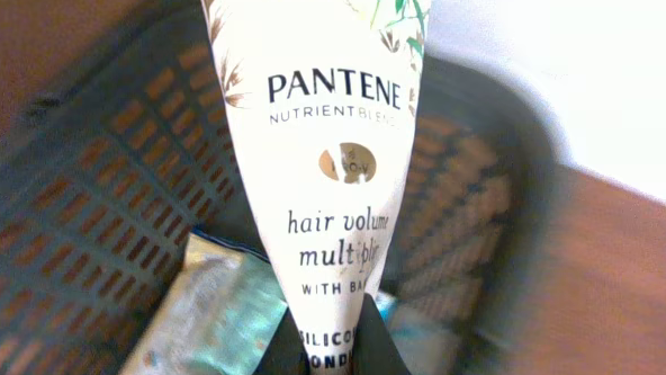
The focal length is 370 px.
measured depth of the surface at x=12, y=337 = 257 mm
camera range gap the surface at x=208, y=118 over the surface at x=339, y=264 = 255 mm
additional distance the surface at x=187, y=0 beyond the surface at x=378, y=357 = 185 mm
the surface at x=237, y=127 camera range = 82 mm
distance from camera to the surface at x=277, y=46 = 78 mm
